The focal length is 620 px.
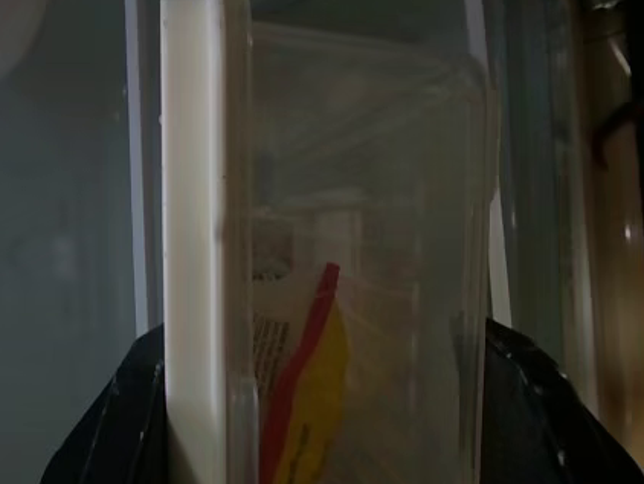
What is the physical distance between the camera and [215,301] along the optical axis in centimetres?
7.3

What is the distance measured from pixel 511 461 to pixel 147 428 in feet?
0.157

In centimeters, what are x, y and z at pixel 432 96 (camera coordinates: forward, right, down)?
(10.7, 1.8, -2.4)

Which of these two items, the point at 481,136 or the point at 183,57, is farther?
the point at 481,136

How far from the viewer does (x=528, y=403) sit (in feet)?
0.260

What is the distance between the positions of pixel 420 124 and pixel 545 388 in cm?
4.9

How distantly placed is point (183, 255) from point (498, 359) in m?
0.048

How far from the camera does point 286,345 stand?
3.87 inches

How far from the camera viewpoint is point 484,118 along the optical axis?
107 mm

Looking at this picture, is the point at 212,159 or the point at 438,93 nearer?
the point at 212,159

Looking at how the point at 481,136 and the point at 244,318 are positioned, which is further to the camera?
the point at 481,136

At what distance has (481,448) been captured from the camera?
9.5cm

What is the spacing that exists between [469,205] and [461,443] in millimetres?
39

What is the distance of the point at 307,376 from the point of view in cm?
9.9

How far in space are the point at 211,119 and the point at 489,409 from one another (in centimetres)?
5.8

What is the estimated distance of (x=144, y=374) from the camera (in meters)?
0.077

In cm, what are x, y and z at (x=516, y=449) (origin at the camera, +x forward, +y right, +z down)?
(8.1, 2.6, 2.7)

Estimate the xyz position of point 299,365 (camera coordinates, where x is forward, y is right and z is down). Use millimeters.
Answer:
(99, -4, 20)

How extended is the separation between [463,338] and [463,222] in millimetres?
20

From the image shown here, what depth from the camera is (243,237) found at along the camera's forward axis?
0.075 meters

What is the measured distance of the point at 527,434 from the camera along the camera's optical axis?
0.258 feet
